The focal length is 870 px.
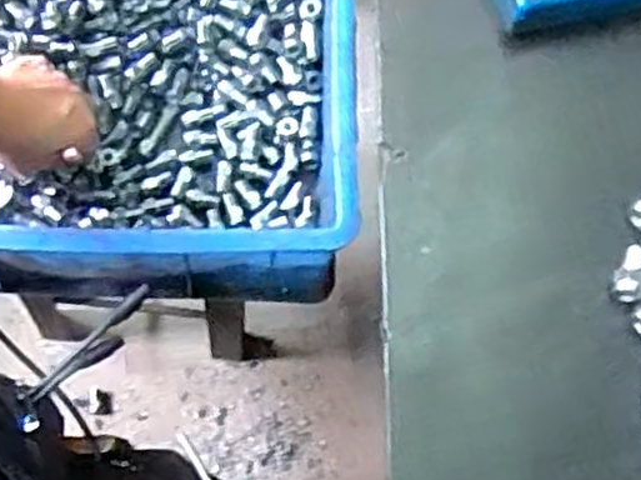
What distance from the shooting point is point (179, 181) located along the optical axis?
72.9 centimetres

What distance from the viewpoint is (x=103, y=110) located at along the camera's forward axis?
712 millimetres

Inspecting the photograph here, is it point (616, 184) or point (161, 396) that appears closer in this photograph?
point (616, 184)

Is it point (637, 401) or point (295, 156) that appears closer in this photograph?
point (637, 401)

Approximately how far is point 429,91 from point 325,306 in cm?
59.2

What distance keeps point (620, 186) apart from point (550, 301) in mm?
87

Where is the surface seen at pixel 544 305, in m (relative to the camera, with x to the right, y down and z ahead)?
(0.122, 0.037, 0.498)

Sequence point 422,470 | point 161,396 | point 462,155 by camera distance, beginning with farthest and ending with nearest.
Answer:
1. point 161,396
2. point 462,155
3. point 422,470

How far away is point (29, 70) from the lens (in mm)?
593

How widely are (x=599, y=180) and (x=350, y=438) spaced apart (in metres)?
0.59

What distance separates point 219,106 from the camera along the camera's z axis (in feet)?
2.49

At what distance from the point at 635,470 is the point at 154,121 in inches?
18.30

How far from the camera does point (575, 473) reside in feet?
1.52

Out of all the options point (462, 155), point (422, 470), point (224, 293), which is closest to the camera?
point (422, 470)

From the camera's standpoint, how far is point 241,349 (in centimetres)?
107.6

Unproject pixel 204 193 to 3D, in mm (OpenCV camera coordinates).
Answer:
(-98, -40, 731)

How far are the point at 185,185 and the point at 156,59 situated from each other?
4.41 inches

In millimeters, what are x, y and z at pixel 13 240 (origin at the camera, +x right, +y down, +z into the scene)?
(-206, 0, 567)

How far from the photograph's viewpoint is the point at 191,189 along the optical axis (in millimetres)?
729

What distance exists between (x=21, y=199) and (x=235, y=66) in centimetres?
22.4

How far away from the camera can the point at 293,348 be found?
3.565 ft

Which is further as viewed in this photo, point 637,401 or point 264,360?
point 264,360

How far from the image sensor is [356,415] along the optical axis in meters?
1.06
